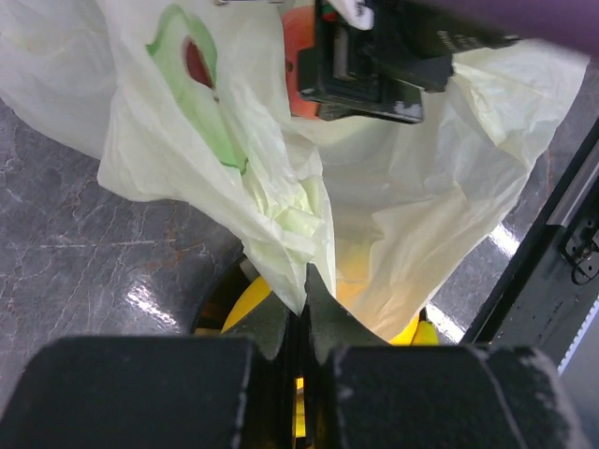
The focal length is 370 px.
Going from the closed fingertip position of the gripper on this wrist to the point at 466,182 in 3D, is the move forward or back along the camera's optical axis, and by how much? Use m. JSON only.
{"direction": "forward", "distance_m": 0.111}

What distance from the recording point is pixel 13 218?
0.839ft

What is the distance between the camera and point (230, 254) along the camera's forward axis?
1.015 feet

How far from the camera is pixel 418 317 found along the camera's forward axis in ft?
1.042

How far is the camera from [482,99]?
250 mm

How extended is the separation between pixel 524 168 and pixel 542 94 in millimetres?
55

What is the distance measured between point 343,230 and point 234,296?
0.100m

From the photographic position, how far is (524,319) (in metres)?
0.429

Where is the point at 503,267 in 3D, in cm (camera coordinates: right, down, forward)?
(22.6, 4.7, 41.5)

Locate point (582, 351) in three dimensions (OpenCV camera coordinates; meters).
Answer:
(0.358, 0.162, 0.467)

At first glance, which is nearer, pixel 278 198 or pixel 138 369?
pixel 138 369

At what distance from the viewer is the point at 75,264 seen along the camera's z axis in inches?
10.66

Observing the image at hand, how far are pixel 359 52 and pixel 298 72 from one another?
0.092ft

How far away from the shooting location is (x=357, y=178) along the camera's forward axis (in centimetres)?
29.8

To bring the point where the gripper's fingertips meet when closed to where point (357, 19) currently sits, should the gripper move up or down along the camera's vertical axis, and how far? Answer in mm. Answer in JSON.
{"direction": "up", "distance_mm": 98}

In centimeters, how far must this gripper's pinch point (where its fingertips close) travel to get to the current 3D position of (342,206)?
15.7

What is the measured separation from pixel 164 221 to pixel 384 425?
287 mm

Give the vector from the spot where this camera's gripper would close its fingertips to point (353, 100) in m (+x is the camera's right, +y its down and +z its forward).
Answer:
(0.023, -0.074, 0.013)

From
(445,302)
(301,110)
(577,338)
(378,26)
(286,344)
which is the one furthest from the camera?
(577,338)

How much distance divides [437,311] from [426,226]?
167 mm

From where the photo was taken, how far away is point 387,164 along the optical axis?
289 mm

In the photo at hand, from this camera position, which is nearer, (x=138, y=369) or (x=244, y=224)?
(x=138, y=369)

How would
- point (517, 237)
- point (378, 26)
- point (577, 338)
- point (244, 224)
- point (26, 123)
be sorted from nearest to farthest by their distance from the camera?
point (244, 224), point (378, 26), point (26, 123), point (517, 237), point (577, 338)

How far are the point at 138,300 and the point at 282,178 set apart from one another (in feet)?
0.690

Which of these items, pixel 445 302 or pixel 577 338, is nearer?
pixel 445 302

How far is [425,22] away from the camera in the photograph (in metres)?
0.152

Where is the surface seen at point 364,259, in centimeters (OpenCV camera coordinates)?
(4.3, 2.5, 26.7)
